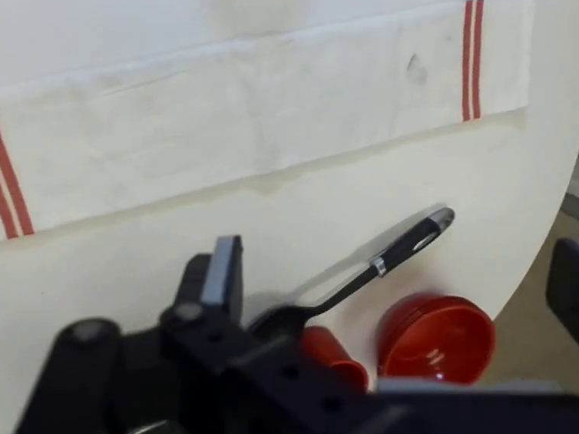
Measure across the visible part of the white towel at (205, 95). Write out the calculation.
Physical span ≈ 13.7 cm
Edge pixels: (196, 48), (222, 182)
Span in pixels = √((222 − 196)² + (182 − 48)²) = 136 px
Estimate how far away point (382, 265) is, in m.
0.676
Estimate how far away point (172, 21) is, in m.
0.516
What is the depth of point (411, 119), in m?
0.648
